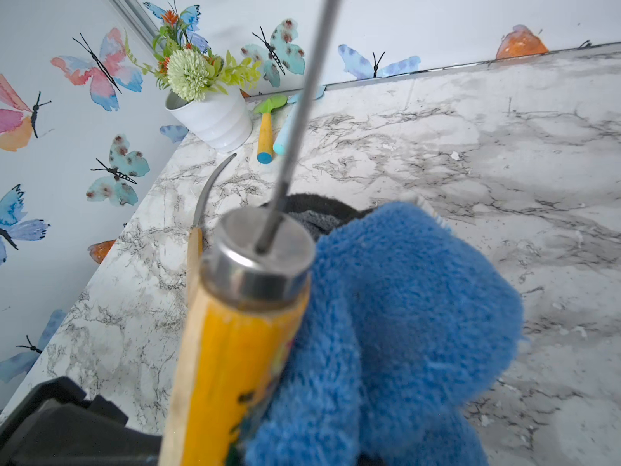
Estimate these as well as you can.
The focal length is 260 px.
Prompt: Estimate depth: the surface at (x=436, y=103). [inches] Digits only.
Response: 14.3

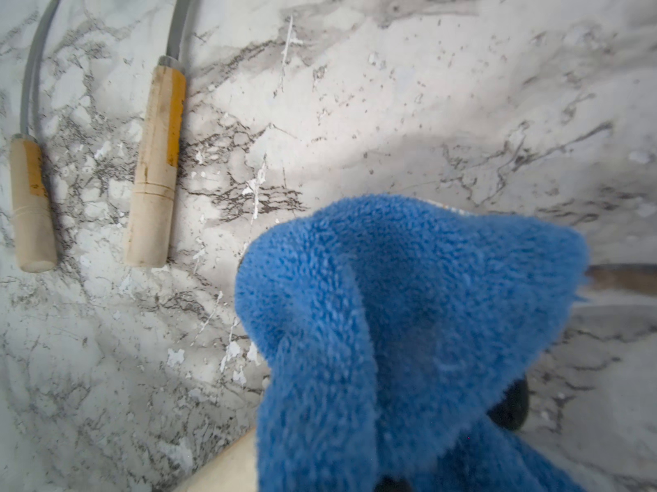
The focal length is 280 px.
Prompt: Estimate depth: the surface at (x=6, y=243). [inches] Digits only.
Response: 11.1

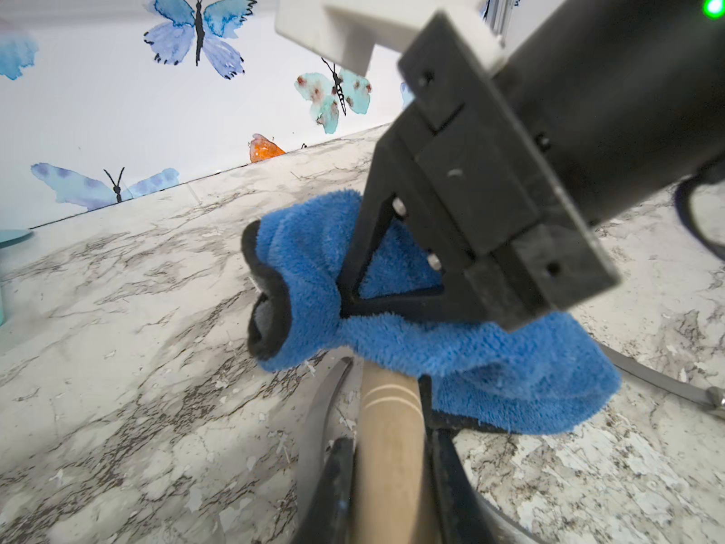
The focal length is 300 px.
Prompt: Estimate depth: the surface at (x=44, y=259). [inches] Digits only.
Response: 12.7

